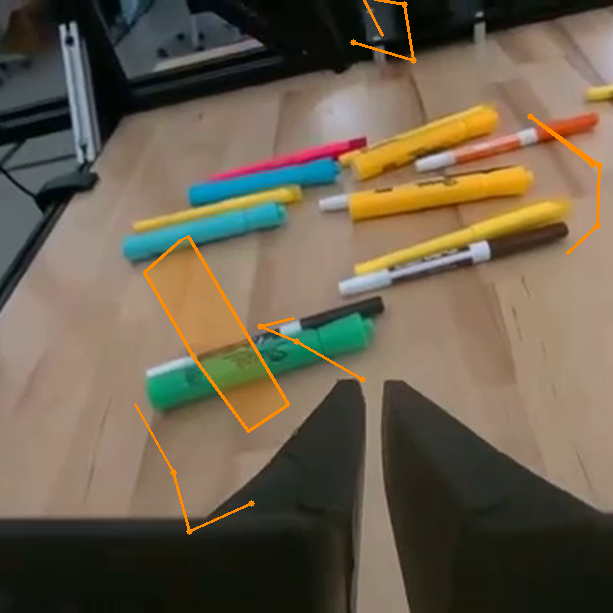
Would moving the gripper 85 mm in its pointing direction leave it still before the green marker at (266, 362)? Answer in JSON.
{"value": true}
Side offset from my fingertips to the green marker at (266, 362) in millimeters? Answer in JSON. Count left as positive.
{"left_mm": 39}
